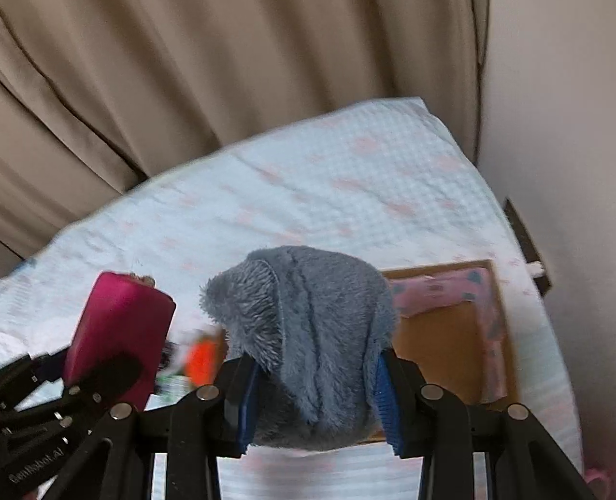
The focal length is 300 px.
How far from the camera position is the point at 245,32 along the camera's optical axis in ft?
1.692

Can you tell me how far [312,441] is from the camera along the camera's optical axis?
99mm

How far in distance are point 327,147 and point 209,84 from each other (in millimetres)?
356

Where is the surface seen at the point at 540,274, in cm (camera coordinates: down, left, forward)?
(4.6, -47.2, 46.8)

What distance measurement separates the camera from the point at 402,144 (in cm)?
49.5

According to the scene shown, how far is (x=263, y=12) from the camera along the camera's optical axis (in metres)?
0.474

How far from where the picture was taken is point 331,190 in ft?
1.622

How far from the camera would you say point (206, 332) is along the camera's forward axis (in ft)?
1.373

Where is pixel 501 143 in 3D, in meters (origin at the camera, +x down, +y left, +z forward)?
(-0.257, -0.453, 0.562)

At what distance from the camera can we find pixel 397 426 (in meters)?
0.064

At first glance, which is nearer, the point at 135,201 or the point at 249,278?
the point at 249,278

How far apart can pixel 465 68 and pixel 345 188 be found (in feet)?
1.495

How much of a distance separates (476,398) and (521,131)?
525mm

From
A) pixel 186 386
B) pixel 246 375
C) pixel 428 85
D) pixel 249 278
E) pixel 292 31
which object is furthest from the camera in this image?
pixel 428 85

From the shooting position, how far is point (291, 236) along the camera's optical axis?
472mm

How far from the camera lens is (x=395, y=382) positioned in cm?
8.0

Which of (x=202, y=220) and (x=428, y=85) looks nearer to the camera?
(x=202, y=220)

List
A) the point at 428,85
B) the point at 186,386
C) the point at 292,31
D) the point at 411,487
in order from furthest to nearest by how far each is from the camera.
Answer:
1. the point at 428,85
2. the point at 292,31
3. the point at 186,386
4. the point at 411,487

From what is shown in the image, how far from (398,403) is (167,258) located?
0.548 m

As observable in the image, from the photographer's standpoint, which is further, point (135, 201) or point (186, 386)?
point (135, 201)

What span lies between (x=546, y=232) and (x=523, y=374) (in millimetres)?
341

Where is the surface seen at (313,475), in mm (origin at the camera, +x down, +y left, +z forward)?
(257, -4, 269)

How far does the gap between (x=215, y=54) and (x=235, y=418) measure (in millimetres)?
729
